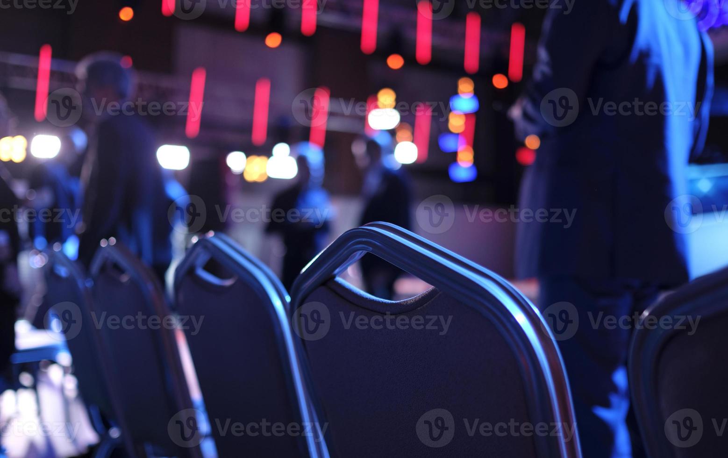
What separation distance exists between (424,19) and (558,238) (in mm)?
7524

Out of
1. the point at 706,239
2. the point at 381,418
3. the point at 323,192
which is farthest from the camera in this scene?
the point at 323,192

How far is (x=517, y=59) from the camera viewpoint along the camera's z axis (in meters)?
9.71

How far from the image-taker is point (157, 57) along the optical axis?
779 centimetres

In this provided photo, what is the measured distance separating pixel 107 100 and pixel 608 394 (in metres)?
1.91

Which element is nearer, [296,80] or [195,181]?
[195,181]

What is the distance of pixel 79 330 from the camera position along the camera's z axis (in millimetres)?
1387

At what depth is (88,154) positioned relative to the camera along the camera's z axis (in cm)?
234

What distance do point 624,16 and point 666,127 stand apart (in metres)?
0.27

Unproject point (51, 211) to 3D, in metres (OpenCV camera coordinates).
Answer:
(-2.04, -0.11, 3.89)

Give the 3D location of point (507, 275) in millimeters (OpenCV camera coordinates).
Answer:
(2048, 658, 8531)

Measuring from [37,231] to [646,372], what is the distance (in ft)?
14.5

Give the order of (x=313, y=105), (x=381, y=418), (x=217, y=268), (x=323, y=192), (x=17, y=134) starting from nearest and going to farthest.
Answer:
(x=381, y=418), (x=323, y=192), (x=217, y=268), (x=17, y=134), (x=313, y=105)

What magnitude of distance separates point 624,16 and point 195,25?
7647mm

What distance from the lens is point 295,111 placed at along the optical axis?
8469mm

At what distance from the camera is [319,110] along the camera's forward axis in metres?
8.55

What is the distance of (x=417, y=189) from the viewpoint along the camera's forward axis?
31.2 feet

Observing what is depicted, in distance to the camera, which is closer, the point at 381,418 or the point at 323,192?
the point at 381,418

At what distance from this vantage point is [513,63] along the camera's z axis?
977 centimetres

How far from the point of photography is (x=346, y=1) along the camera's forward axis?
7328mm

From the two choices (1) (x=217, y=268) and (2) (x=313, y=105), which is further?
(2) (x=313, y=105)

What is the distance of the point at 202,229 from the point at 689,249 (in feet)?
12.2

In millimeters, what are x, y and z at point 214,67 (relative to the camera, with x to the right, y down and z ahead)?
(-2019, -2190, 8070)
